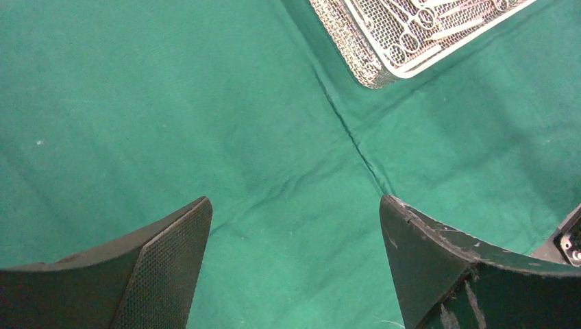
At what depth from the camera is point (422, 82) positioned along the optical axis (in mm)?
402

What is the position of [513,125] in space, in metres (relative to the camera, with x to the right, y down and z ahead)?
(0.330, -0.060, 0.443)

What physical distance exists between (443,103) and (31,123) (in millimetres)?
473

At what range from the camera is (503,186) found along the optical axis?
0.424 meters

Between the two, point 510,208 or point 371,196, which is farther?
point 510,208

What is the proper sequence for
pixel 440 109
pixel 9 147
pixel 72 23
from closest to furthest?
pixel 9 147
pixel 72 23
pixel 440 109

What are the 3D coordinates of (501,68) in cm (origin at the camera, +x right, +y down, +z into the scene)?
(31.5, -14.6, 44.8)

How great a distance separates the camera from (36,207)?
0.871ft

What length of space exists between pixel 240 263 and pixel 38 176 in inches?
8.11

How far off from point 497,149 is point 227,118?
1.260ft

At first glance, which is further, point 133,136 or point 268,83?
point 268,83

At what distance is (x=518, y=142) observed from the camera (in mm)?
442

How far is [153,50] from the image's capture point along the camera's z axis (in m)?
0.309

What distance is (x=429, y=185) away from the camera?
1.274 ft

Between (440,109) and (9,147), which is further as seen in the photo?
(440,109)

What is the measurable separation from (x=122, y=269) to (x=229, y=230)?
0.245 metres

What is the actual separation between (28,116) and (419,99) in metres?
0.436

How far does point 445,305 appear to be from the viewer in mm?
84

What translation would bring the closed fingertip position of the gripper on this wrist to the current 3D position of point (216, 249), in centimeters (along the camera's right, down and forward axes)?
(-8.2, 6.9, 15.7)

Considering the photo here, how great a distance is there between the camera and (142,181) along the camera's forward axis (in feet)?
0.960

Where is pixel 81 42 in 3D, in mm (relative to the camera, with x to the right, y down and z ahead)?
(-212, -121, 290)

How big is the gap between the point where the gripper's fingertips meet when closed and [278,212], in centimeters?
18.4

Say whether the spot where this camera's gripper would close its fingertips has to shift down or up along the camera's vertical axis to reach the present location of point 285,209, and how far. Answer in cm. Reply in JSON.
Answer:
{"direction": "down", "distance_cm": 3.1}

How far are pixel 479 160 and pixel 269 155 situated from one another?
302 mm

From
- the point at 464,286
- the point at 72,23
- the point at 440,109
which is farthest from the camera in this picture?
the point at 440,109

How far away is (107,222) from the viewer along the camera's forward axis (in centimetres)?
28.0

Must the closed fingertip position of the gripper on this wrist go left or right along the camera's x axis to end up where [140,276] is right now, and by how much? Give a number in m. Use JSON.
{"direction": "left", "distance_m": 0.042}
